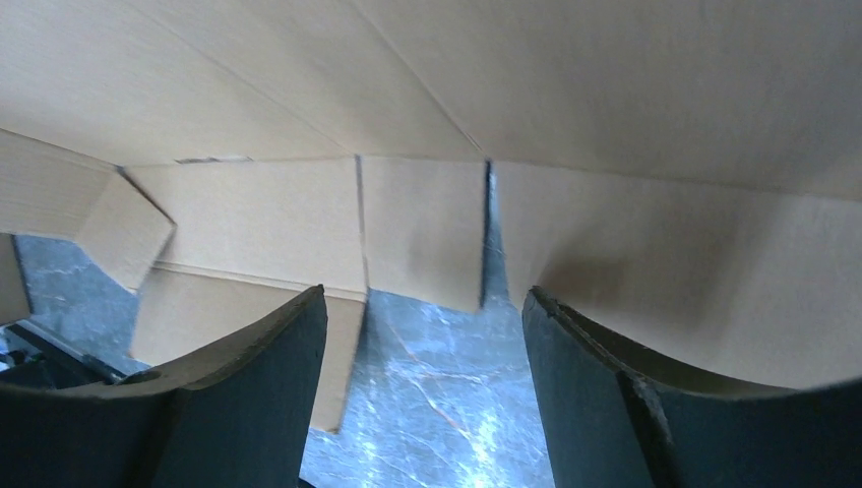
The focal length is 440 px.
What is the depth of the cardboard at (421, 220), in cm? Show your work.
Actual size: about 5.6 cm
Endpoints: (419, 298), (424, 161)
Size in the image = sqrt((424 - 419)^2 + (298 - 161)^2) = 137 px
Distance = focal length * actual size / size in the image = 440 * 5.6 / 137 = 18.0 cm
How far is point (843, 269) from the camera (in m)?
0.11
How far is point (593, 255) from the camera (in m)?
0.14
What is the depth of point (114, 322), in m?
0.34
